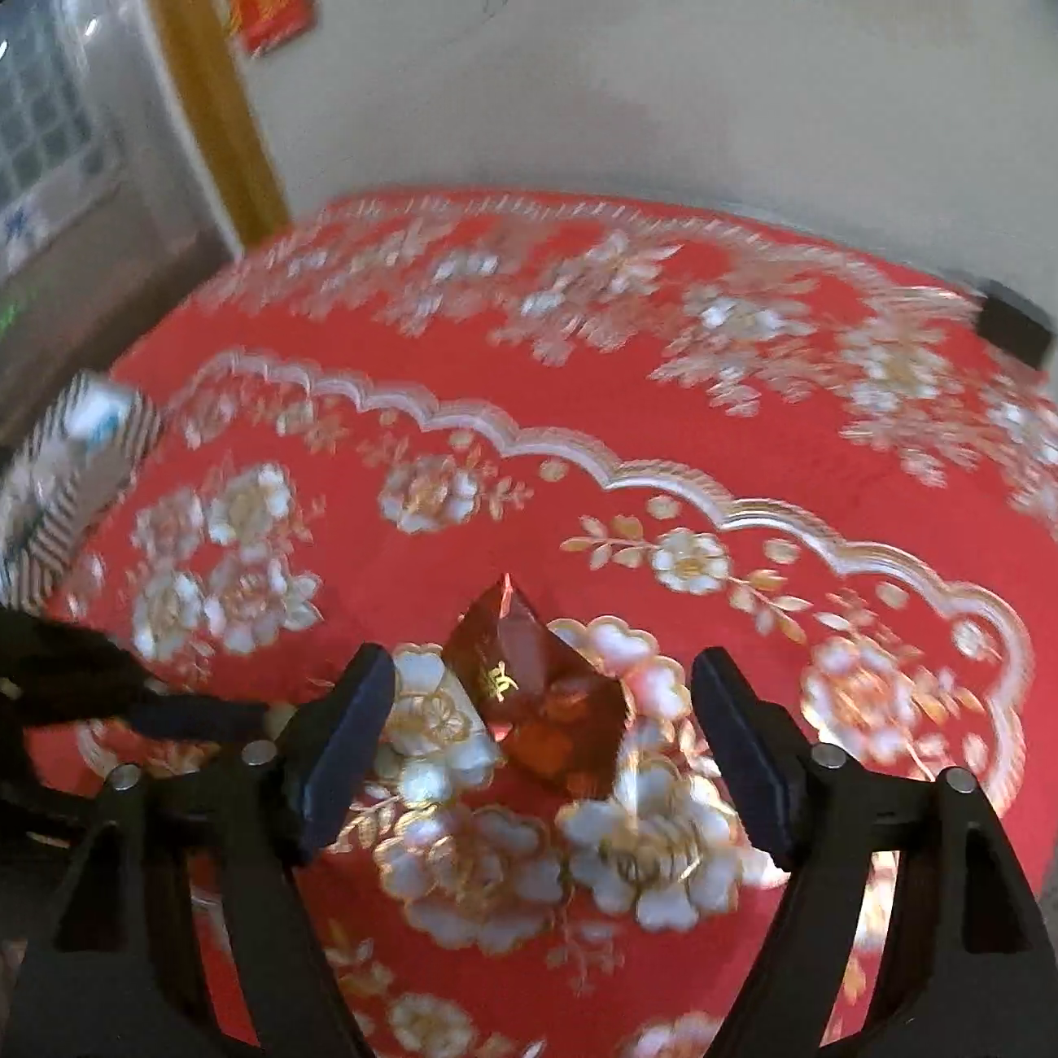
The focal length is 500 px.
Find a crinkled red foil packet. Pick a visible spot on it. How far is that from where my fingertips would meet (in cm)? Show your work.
Where the fingertips would meet: at (545, 670), depth ≈ 12.9 cm
Crinkled red foil packet: at (557, 718), depth ≈ 13.5 cm
Ahead = object depth − fingertip depth = 13.5 − 12.9 = 0.6 cm
Right of the fingertips ≈ 0.4 cm
Down from the fingertips ≈ 1.6 cm
Total distance = √(ahead² + right² + down²) = √(0.6² + 0.4² + 1.6²) = 1.8 cm
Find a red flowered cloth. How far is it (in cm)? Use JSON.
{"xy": [702, 427], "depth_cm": 22.4}
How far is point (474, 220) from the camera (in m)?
0.401
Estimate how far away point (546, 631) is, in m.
0.149
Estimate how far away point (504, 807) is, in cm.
14.8
